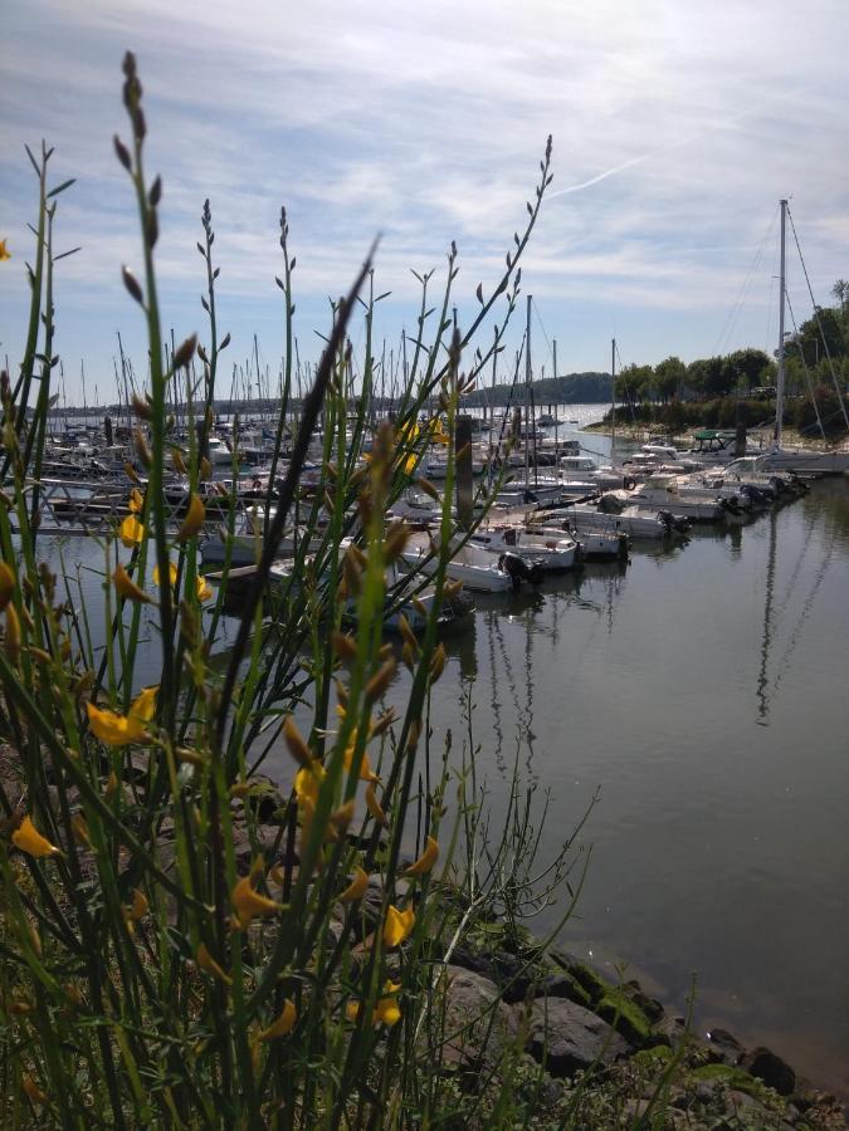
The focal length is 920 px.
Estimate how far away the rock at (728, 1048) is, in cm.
567.6
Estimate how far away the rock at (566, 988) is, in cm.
582.8
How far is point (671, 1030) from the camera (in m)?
5.74
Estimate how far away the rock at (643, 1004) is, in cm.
601.2
